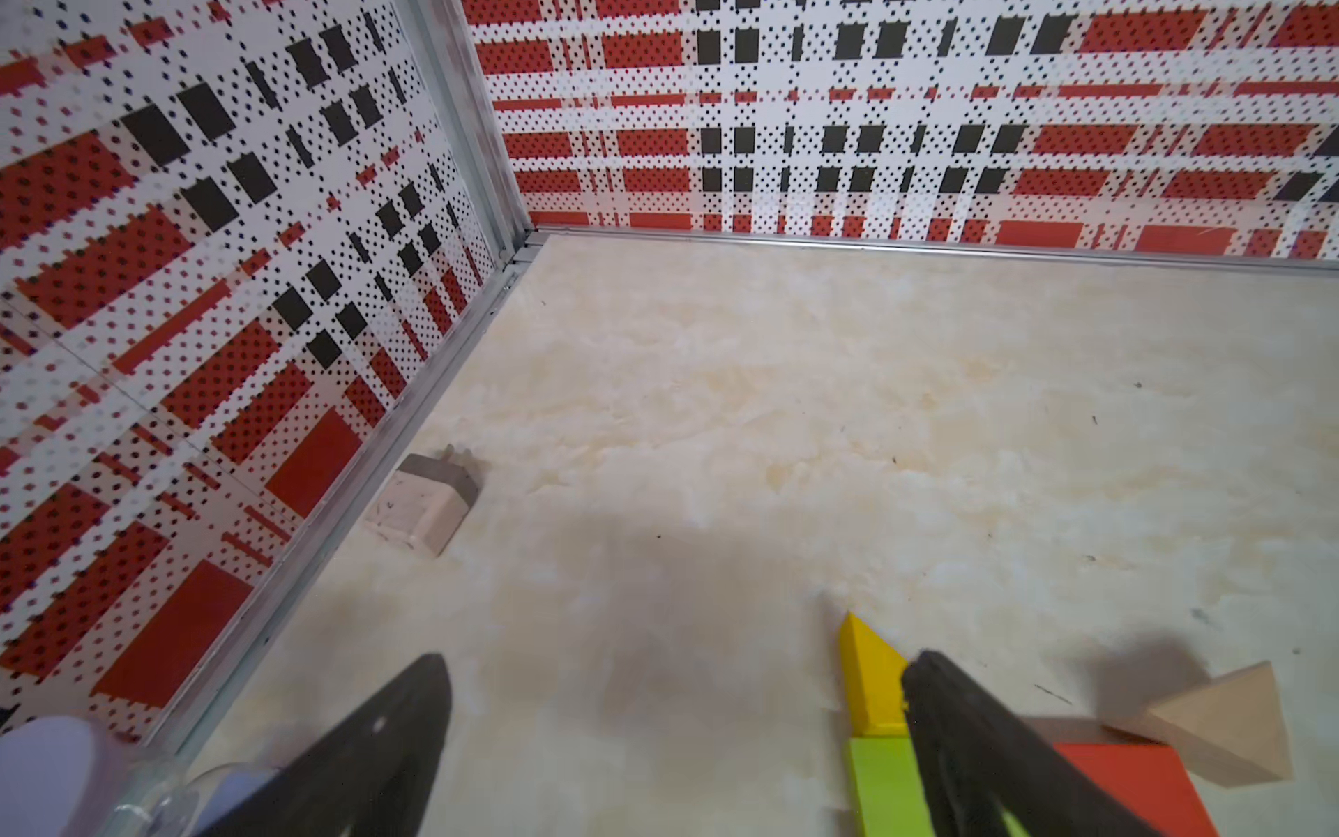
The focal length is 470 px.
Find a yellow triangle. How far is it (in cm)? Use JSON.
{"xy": [865, 677], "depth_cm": 18.6}
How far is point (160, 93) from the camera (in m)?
0.234
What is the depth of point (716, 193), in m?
0.471
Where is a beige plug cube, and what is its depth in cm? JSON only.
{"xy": [422, 506], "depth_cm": 25.5}
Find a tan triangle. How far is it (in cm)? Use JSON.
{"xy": [1224, 725], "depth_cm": 16.7}
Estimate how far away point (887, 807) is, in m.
0.172
